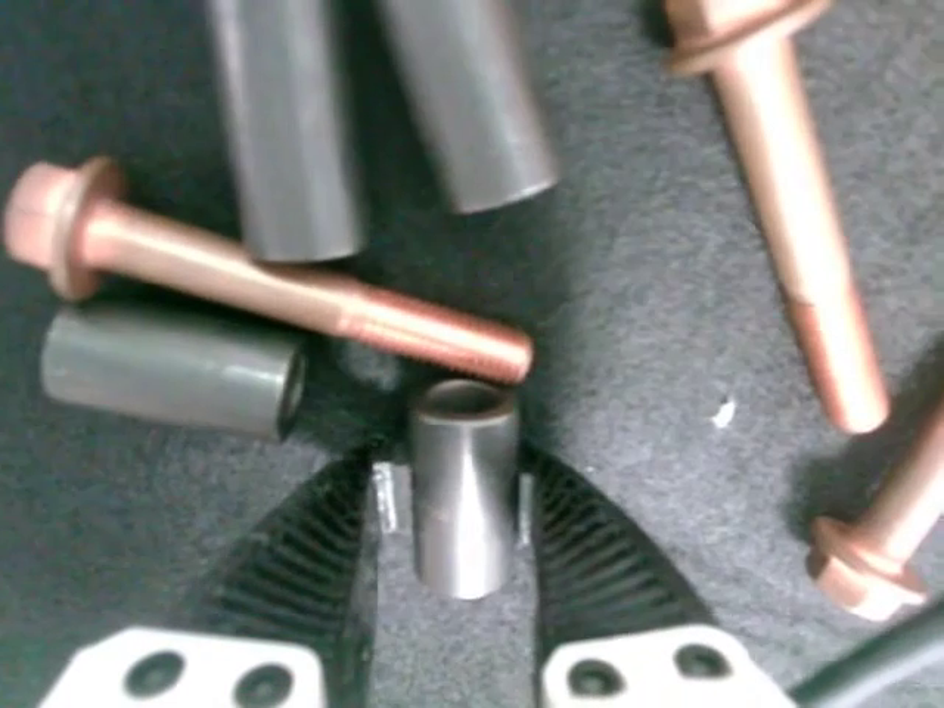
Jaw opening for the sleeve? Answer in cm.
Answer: 1.9cm
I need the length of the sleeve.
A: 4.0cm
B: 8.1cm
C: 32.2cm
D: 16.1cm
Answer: A
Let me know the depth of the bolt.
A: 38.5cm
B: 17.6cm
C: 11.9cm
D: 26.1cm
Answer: C
